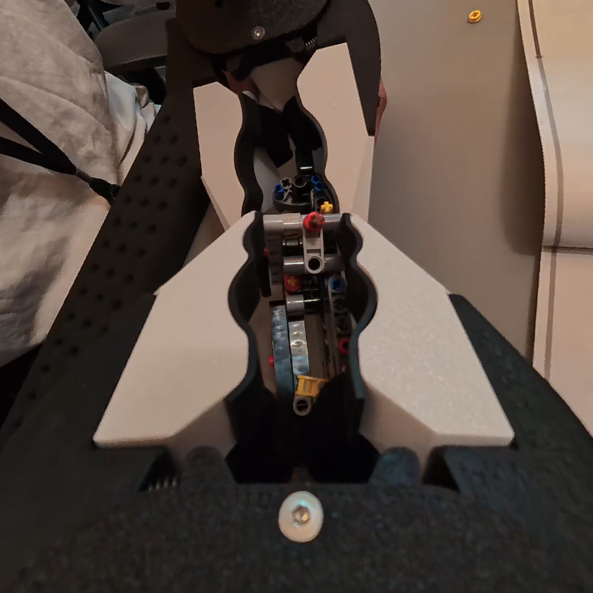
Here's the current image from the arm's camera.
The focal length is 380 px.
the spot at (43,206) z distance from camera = 34.6 centimeters
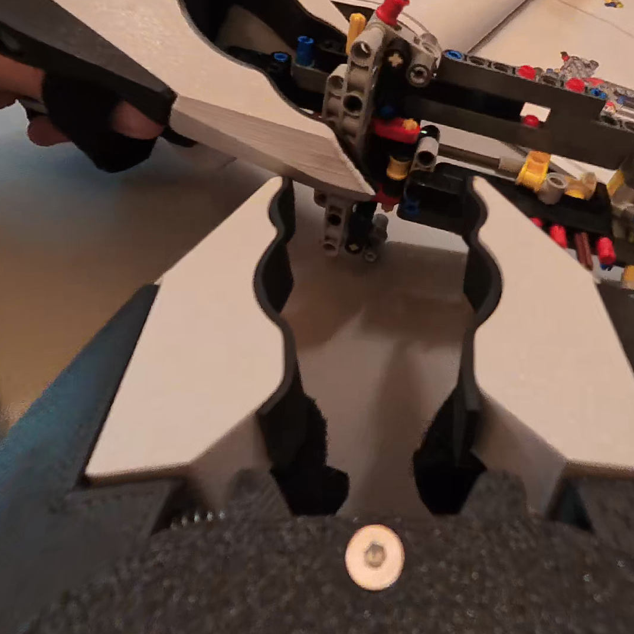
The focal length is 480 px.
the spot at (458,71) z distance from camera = 13.2 centimeters
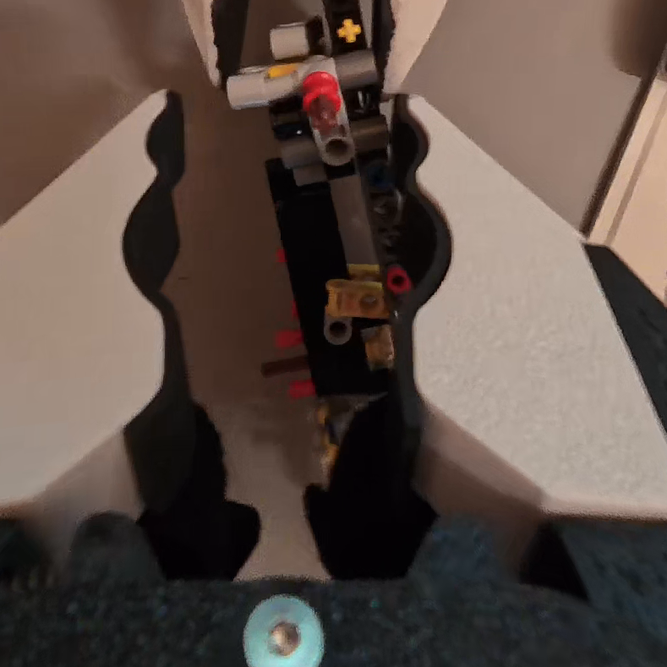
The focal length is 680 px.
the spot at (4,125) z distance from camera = 23.6 centimeters
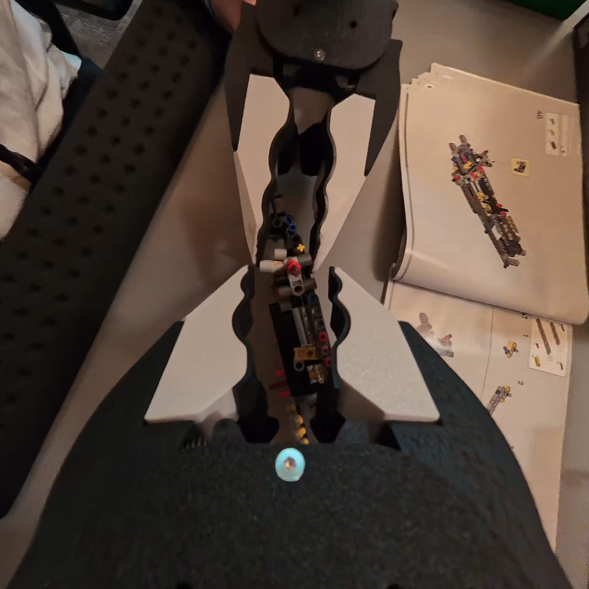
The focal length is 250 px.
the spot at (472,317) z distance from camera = 24.3 centimeters
